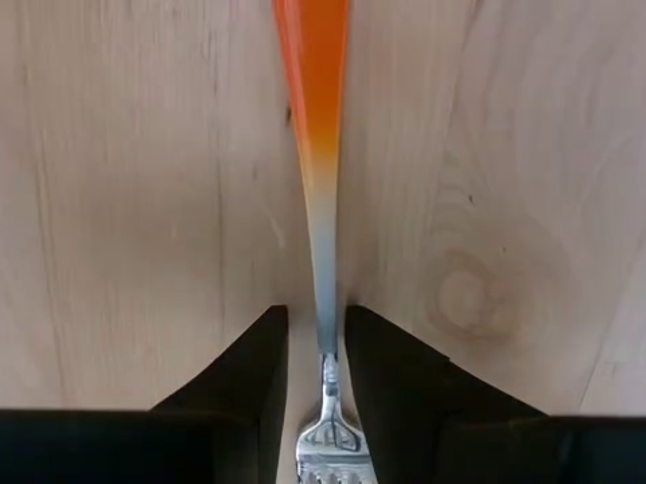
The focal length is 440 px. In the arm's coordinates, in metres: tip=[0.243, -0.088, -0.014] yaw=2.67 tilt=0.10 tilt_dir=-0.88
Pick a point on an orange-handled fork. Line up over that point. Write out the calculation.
Orange-handled fork: pixel (322, 270)
Going straight down, the gripper lands at: (316, 322)
Offset right in the image ~ 0.001 m
Offset up in the image ~ 0.015 m
Image right, in the arm's axes = (cos(yaw), sin(yaw)) = (cos(2.67), sin(2.67)) = (-0.891, 0.454)
Image up, in the arm's axes = (-sin(yaw), cos(yaw)) = (-0.454, -0.891)
Move = offset right * image right + offset up * image up = 0.001 * (-0.891, 0.454) + 0.015 * (-0.454, -0.891) = (-0.008, -0.013) m
Target = tip + move = (0.243, -0.088) + (-0.008, -0.013) = (0.235, -0.101) m
Length of the move = sqrt((-0.008)**2 + (-0.013)**2) = 0.015 m
Lined up before moving (within 0.02 m)? 0.015 < 0.02, so yes
